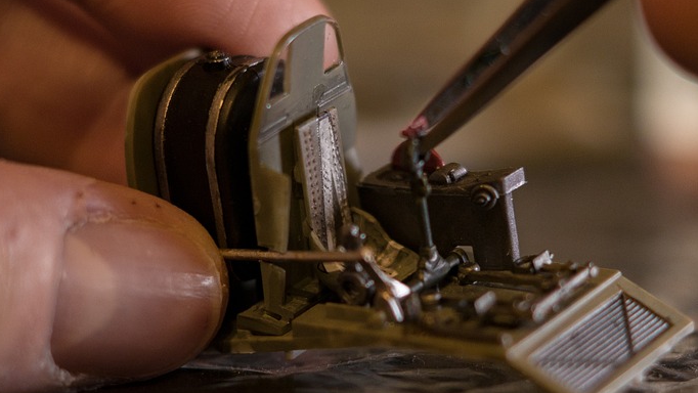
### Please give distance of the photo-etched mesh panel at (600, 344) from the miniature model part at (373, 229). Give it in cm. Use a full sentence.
The distance of the photo-etched mesh panel at (600, 344) from the miniature model part at (373, 229) is about 2.3 cm.

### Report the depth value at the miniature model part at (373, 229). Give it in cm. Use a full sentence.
The distance from the camera to the miniature model part at (373, 229) is 12.3 cm.

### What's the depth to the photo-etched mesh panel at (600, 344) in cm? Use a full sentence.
From the lens, the photo-etched mesh panel at (600, 344) is about 11.0 cm away.

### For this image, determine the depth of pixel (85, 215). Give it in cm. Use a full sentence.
The range from the camera to pixel (85, 215) is 11.7 cm.

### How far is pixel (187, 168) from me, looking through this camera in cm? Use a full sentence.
The z-distance from the camera to pixel (187, 168) is 12.3 cm.

